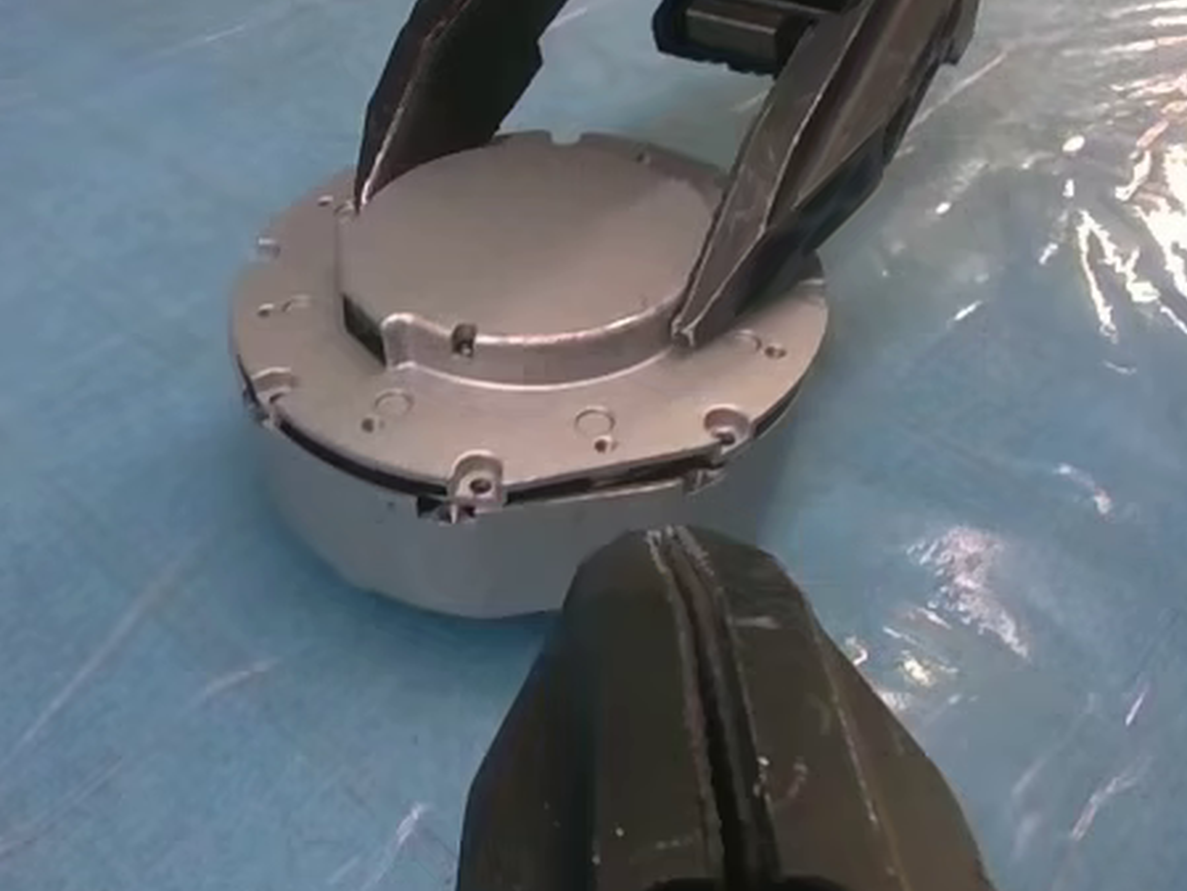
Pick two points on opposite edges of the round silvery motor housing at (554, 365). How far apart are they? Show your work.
True size ≈ 8.6 cm
Opposite edges: (261, 434), (822, 303)
Size in pixels = √((822 − 261)² + (434 − 303)²) = 576 px
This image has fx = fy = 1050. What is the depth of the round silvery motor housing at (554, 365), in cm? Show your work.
Depth = focal length × true size / size in pixels = 1050 × 8.6 / 576 = 15.7 cm
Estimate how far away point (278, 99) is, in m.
0.314
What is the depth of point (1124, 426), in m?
0.219
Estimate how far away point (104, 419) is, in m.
0.224
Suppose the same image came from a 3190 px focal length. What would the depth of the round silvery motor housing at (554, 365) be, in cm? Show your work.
Depth = focal length × true size / size in pixels = 3190 × 8.6 / 576 = 47.6 cm
